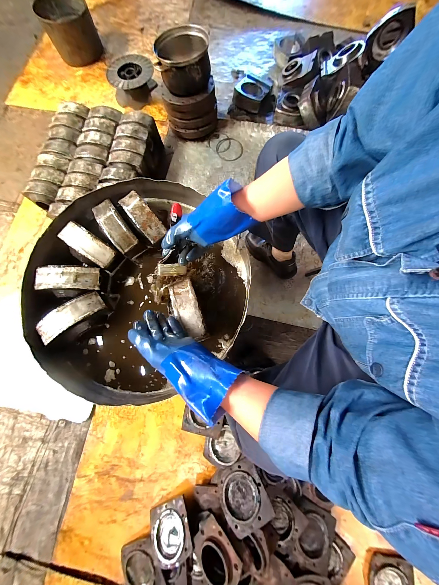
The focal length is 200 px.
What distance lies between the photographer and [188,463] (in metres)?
0.829

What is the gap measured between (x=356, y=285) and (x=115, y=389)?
587 millimetres

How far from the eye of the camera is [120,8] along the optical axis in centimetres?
131.5

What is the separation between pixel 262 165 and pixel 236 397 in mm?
493

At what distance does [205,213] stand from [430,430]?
0.404 meters

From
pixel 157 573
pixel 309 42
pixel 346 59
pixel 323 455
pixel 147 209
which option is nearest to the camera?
pixel 323 455

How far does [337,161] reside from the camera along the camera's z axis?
26.5 cm

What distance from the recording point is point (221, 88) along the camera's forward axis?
1133mm

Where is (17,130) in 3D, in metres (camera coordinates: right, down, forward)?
(-1.227, -0.981, 1.184)

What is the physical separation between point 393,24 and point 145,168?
1.354 metres

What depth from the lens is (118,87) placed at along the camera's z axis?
1.033 m

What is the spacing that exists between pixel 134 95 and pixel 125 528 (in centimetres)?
209.1

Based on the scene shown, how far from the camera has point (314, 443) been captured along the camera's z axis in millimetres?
244

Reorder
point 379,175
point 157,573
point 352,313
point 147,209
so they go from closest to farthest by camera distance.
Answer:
point 379,175 → point 352,313 → point 147,209 → point 157,573

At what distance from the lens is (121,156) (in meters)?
0.858

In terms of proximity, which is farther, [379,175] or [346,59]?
[346,59]

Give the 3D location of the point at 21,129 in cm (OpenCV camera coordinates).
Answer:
(-120.8, -99.7, 119.0)

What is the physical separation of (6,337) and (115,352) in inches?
33.33

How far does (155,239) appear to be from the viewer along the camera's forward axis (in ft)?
1.784

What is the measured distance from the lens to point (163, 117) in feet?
3.651

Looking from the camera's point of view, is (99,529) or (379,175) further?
(99,529)

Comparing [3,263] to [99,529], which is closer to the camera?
[99,529]

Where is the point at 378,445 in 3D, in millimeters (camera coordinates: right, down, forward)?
(161, 155, 197)
